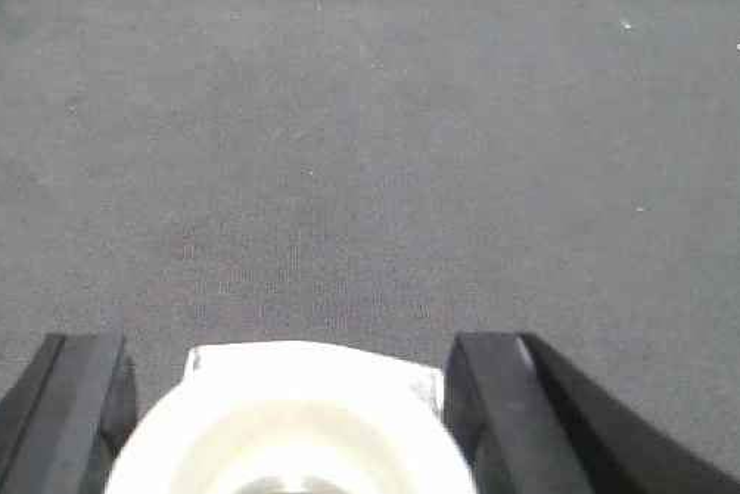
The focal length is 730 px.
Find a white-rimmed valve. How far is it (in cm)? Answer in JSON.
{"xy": [289, 462], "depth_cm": 9.9}
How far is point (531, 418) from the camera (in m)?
0.09
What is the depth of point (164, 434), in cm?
9.0
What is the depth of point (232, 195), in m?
0.52
